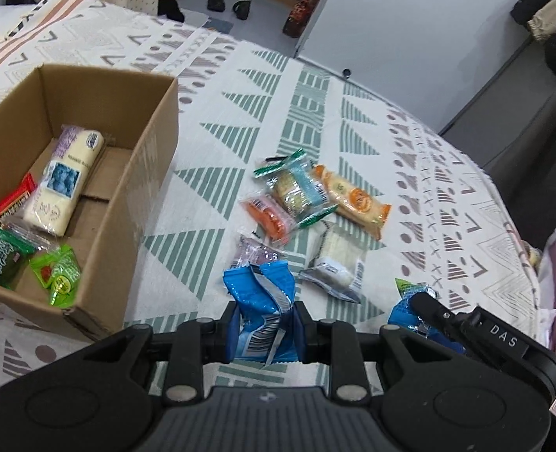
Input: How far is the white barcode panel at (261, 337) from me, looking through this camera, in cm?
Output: 13.2cm
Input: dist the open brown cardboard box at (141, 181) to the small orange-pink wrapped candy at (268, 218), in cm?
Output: 13.5cm
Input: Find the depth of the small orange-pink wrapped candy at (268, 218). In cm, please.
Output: 28.0cm
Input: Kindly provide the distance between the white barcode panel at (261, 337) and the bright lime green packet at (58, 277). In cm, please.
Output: 14.8cm
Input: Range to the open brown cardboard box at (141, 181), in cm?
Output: 17.2cm
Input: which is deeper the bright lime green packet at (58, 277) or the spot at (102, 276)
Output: the bright lime green packet at (58, 277)
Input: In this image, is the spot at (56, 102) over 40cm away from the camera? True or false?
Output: false
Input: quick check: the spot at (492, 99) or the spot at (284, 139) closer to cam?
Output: the spot at (284, 139)
